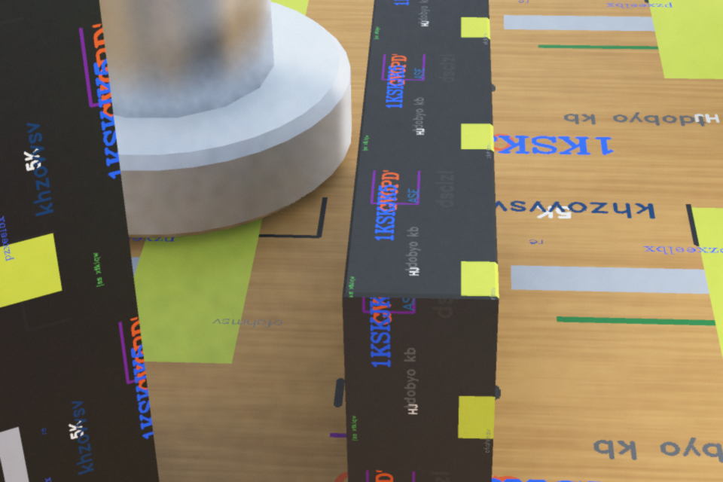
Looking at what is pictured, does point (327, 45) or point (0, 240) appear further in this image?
point (327, 45)

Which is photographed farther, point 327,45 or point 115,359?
point 327,45

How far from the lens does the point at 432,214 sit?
0.397 m

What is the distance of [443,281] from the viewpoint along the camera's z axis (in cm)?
37.2

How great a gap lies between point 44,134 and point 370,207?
9.5 cm

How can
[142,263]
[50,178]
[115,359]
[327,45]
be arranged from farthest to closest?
[327,45]
[142,263]
[115,359]
[50,178]

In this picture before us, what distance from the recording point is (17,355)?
0.368 m

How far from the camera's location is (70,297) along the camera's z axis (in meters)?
0.366

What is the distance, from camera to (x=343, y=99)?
1.903ft

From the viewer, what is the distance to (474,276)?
374 mm

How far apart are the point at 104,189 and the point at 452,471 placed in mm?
118

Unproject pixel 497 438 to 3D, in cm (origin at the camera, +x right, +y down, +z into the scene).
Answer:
(4.1, 6.0, 46.5)

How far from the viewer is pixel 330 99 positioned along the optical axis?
0.573m

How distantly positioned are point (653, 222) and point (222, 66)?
0.166 meters

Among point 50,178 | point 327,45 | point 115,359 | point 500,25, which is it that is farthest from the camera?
point 500,25

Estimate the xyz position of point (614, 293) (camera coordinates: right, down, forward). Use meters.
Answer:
(0.086, 0.018, 0.525)

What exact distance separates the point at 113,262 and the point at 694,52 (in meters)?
0.376

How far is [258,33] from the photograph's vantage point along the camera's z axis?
56.8cm

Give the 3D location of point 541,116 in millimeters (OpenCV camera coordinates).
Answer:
(73, -51, 626)

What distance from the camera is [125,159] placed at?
53.9 cm

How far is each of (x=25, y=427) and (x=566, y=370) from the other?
0.609ft

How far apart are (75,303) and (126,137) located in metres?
0.189

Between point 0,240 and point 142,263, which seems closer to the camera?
point 0,240
